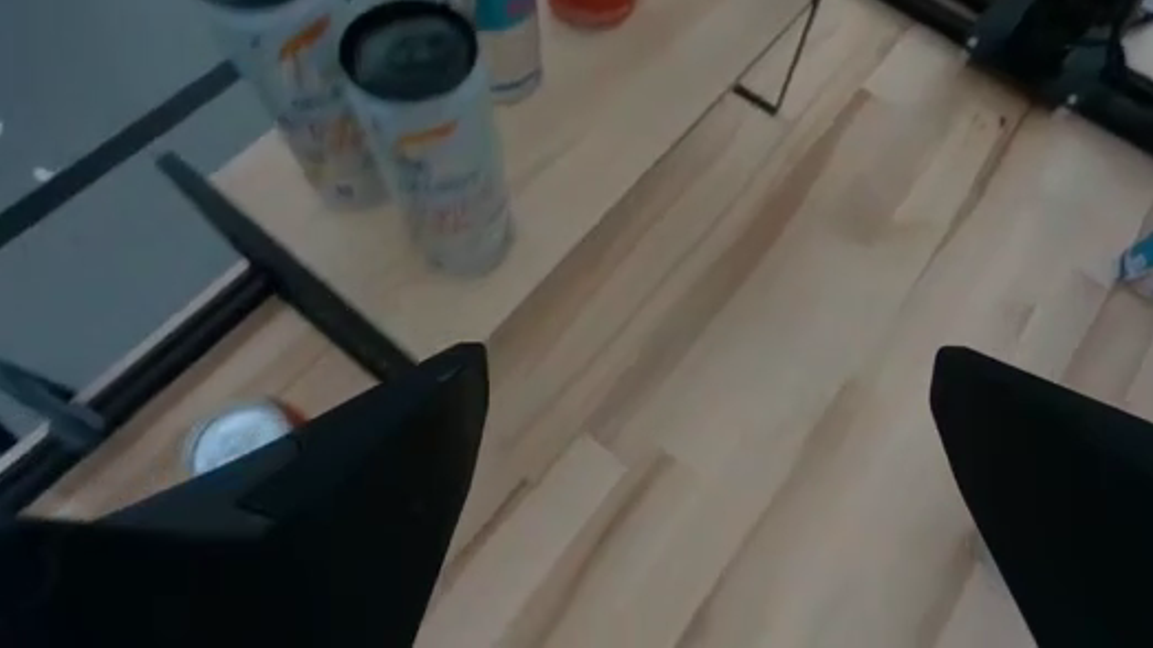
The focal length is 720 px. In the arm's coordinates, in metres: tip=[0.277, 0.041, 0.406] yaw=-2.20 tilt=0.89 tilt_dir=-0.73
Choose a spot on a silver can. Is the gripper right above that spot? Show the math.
Silver can: pixel (411, 56)
Where the gripper would land: (594, 608)
Error right in the image ≈ -0.094 m
Error up in the image ≈ 0.172 m
Image right, in the arm's axes = (cos(yaw), sin(yaw)) = (cos(-2.20), sin(-2.20)) = (-0.589, -0.808)
Image up, in the arm's axes = (-sin(yaw), cos(yaw)) = (0.808, -0.589)
Move = error right × image right + error up × image up = -0.094 × (-0.589, -0.808) + 0.172 × (0.808, -0.589) = (0.194, -0.025) m
New position = tip + move = (0.277, 0.041) + (0.194, -0.025) = (0.471, 0.016) m
Length of the move = √(0.194² + (-0.025)²) = 0.196 m
Lined up (within 0.02 m)? 0.196 ≥ 0.02, so no
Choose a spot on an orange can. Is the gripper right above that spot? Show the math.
Orange can: pixel (583, 5)
Where the gripper would land: (594, 608)
Error right in the image ≈ -0.031 m
Error up in the image ≈ 0.347 m
Image right, in the arm's axes = (cos(yaw), sin(yaw)) = (cos(-2.20), sin(-2.20)) = (-0.589, -0.808)
Image up, in the arm's axes = (-sin(yaw), cos(yaw)) = (0.808, -0.589)
Move = error right × image right + error up × image up = -0.031 × (-0.589, -0.808) + 0.347 × (0.808, -0.589) = (0.299, -0.179) m
New position = tip + move = (0.277, 0.041) + (0.299, -0.179) = (0.576, -0.138) m
Length of the move = √(0.299² + (-0.179)²) = 0.348 m
Lined up (within 0.02 m)? 0.348 ≥ 0.02, so no
